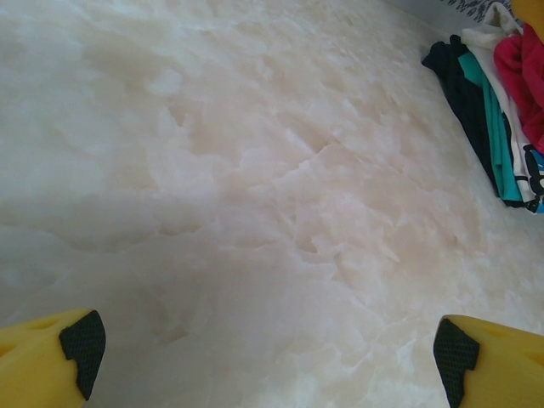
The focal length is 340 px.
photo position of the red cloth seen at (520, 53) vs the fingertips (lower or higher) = Higher
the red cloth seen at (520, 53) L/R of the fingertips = Right
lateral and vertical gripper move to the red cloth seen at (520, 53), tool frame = Right by 26 cm and up by 6 cm
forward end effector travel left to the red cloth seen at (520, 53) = 31 cm
